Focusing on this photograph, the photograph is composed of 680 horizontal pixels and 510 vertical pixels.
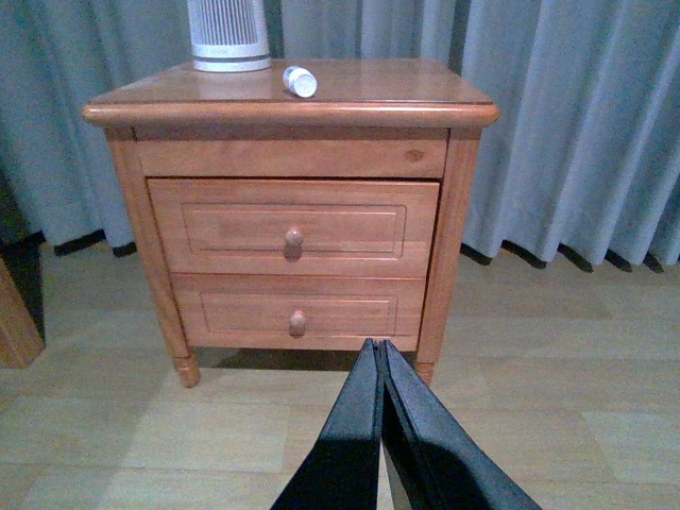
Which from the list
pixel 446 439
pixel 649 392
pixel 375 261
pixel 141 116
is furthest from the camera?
pixel 649 392

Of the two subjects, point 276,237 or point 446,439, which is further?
point 276,237

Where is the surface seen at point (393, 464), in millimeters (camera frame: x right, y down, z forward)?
(10, 40, 82)

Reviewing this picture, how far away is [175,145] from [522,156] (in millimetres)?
769

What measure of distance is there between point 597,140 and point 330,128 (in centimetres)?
74.3

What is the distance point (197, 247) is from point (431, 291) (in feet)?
1.139

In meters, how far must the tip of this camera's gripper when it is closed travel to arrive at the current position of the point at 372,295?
0.543

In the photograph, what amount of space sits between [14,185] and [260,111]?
3.164 feet

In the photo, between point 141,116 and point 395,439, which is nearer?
point 395,439

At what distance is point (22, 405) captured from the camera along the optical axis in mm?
749

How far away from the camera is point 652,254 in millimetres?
1112

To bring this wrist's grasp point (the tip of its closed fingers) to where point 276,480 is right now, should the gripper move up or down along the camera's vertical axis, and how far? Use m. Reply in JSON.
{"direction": "down", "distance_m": 0.308}

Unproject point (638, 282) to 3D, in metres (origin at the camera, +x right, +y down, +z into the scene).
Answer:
(0.744, 0.055, 1.048)

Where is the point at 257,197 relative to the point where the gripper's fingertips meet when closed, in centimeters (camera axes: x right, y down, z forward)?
(-11.7, -10.6, 45.8)

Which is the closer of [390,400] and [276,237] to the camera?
[390,400]

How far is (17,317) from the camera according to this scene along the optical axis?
0.794m

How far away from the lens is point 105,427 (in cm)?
70.6

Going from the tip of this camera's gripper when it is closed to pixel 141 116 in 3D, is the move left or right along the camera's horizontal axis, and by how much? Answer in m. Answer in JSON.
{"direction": "left", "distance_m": 0.241}

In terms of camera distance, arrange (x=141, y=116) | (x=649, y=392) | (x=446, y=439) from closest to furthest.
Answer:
(x=446, y=439)
(x=141, y=116)
(x=649, y=392)

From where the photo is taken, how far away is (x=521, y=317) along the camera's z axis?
0.944 meters

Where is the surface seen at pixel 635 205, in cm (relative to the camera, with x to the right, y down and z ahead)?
(71.8, -13.2, 101.8)

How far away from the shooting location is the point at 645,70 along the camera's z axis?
846 mm

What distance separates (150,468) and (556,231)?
99.2 cm

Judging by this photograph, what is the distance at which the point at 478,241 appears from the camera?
3.664ft

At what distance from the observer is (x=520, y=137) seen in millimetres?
929

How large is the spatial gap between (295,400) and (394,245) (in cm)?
35.0

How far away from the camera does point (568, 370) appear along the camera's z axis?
32.06 inches
